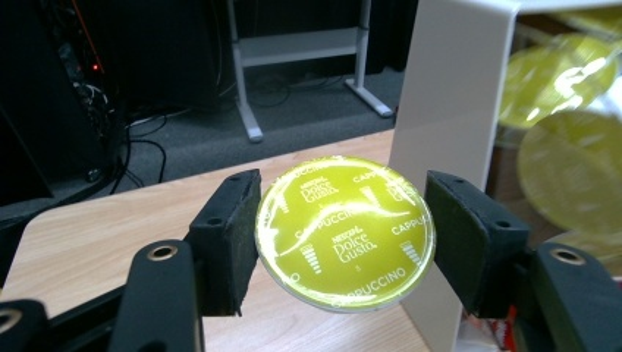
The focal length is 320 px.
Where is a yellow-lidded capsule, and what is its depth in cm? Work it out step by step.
Location: (345, 232)
Opposite edges: (255, 233), (434, 233)
Size in the image = 434 - 255 = 179 px
Real size ≈ 4.9 cm
Depth = focal length × real size / size in the image = 320 × 4.9 / 179 = 8.8 cm
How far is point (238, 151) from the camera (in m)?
1.550
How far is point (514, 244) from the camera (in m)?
0.068
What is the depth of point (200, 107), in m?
1.614
